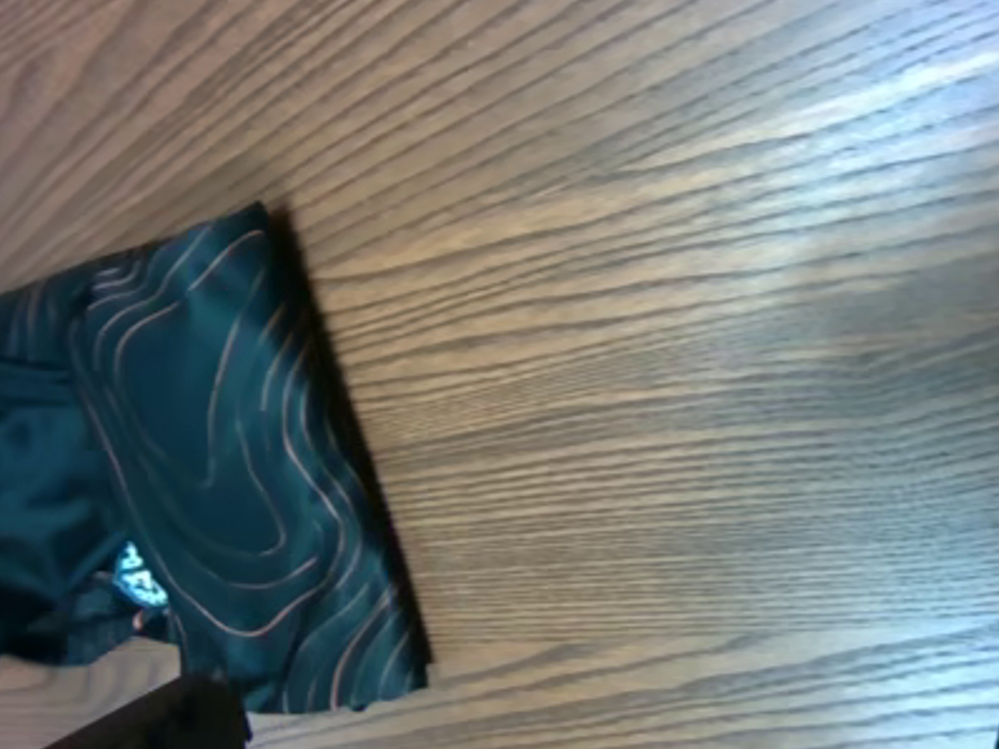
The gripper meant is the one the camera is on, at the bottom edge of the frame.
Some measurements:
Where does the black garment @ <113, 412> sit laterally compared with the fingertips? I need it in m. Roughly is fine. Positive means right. -0.21
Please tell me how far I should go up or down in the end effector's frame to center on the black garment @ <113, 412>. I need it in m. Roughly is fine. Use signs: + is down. 0.06
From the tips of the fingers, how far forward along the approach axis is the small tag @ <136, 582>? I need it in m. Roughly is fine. 0.24
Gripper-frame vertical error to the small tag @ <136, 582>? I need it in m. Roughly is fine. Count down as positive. 0.16
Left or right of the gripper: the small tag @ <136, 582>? left
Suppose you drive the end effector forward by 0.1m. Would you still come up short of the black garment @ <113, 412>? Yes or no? Yes
